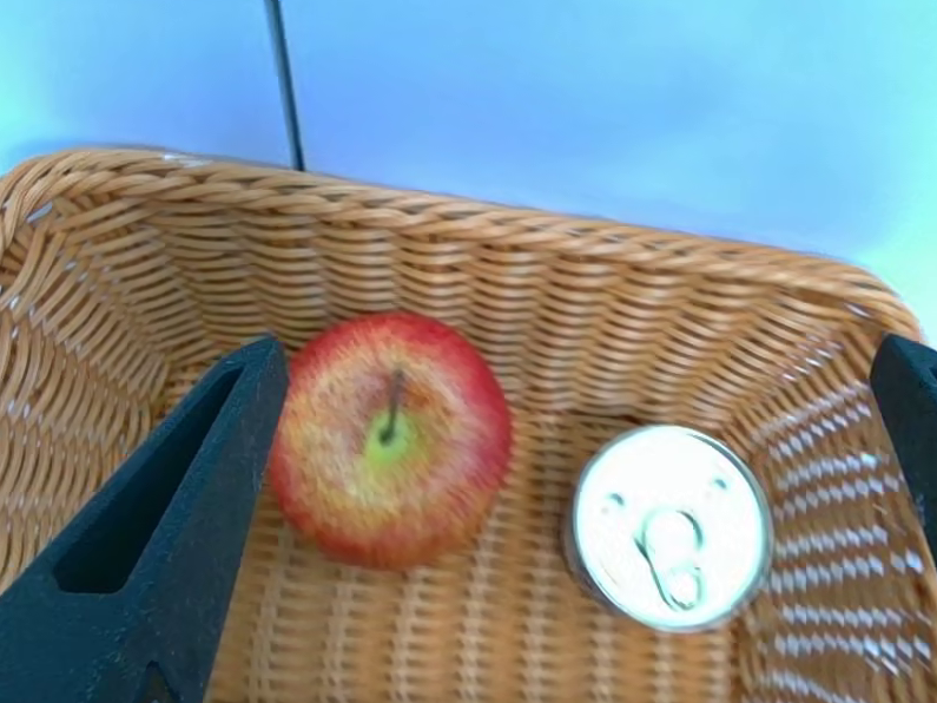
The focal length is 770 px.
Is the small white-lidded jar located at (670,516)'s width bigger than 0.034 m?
Yep.

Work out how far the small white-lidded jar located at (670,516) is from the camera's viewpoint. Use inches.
10

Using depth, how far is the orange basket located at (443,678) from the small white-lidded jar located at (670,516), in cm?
10

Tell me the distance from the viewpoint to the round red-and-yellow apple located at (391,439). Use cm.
22

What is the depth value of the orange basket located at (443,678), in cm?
27

